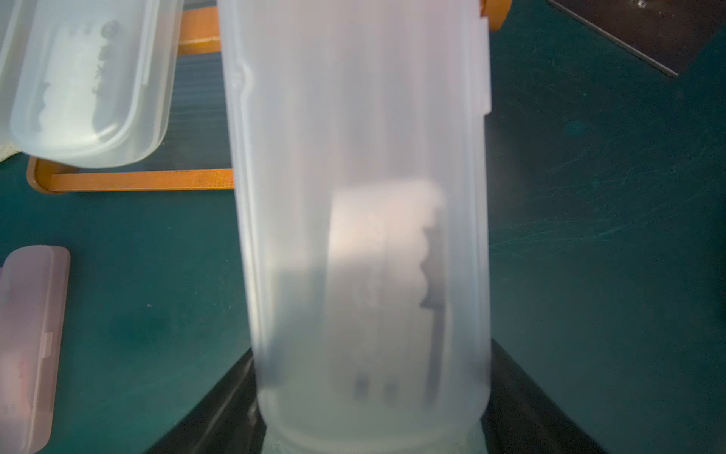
**Based on this photo, what's the distance between the point at (218, 303) and the point at (275, 429) (meters)?**
0.245 m.

**How far back from the lens is the point at (202, 368) (meters)?**
0.263 m.

**Depth check: which is nearer the camera, the point at (653, 357) or the point at (275, 429)?**
The point at (275, 429).

**Let me know the depth of the point at (218, 303). (Unit: meters)**
0.273 m.

